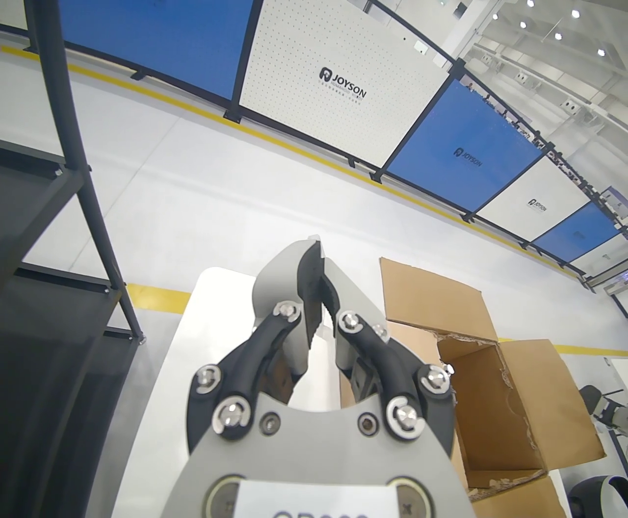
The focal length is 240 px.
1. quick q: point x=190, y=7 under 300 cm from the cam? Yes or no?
yes
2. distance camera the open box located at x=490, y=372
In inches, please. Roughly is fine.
18 in
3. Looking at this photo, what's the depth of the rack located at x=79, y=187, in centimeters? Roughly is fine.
31 cm
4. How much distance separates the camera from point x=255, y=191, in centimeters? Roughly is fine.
155 cm
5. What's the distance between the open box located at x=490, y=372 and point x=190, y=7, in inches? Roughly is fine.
94 in
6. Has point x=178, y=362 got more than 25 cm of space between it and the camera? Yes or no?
yes
